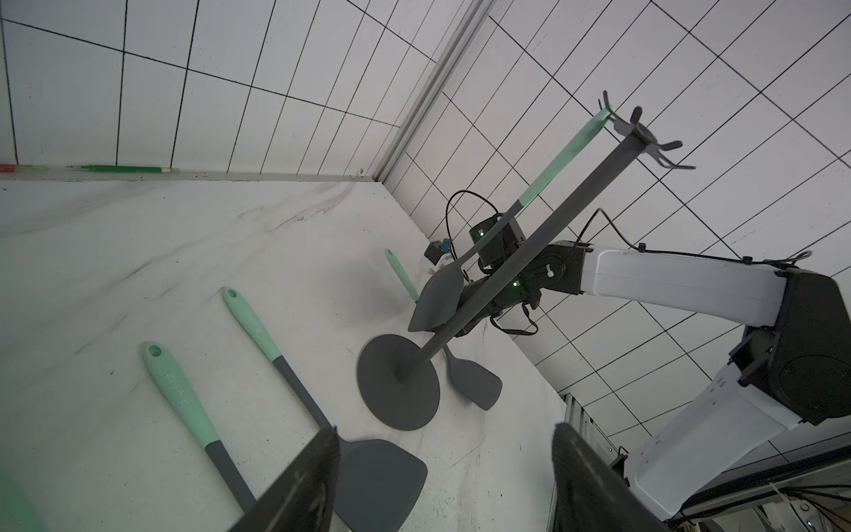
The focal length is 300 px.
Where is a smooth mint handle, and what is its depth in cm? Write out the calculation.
Position in the image: (164, 368)
Opposite edges: (147, 341), (210, 442)
Size in pixels = sqrt((210 - 147)^2 + (442 - 341)^2) = 119 px
Real size: about 10.8 cm
Depth = focal length * real size / size in pixels = 300 * 10.8 / 119 = 27.2 cm
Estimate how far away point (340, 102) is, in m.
0.581
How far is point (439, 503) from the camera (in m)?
0.372
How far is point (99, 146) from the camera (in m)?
0.367
